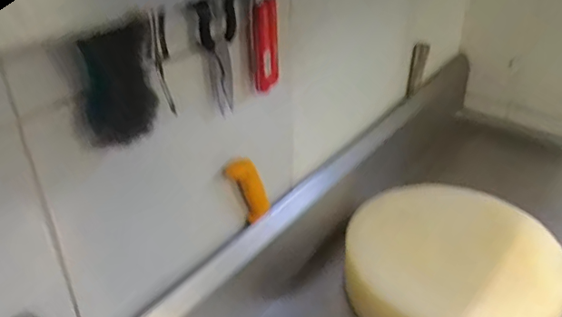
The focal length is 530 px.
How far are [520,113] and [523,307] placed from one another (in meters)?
0.718

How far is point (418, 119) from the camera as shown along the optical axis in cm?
139.9

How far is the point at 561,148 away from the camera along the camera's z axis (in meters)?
1.336

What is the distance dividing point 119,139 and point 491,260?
0.624 meters

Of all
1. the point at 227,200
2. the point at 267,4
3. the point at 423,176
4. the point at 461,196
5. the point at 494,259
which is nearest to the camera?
the point at 267,4

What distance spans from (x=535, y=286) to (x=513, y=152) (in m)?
0.619

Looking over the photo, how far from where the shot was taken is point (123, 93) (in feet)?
1.615

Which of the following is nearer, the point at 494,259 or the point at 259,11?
the point at 259,11

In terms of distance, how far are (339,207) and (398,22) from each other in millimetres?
381

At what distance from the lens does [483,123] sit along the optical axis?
1.330 meters

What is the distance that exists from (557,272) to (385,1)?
1.846ft

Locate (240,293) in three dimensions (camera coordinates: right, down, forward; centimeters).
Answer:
(-7.1, 23.5, 92.1)

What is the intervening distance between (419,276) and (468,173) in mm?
726

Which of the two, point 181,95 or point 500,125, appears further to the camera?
point 500,125

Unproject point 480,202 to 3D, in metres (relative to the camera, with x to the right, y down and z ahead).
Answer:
(0.365, 0.080, 0.970)

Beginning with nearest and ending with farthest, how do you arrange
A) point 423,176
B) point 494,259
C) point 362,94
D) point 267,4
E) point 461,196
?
point 267,4, point 494,259, point 461,196, point 362,94, point 423,176

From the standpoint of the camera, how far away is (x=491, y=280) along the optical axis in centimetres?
84.1

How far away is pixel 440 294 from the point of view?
2.794ft

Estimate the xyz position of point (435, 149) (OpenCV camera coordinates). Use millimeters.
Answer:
(432, -26, 1481)

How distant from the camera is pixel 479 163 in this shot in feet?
4.763

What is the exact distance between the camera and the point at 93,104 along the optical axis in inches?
19.57

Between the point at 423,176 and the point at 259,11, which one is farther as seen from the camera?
the point at 423,176

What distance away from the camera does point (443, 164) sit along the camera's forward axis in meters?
1.521
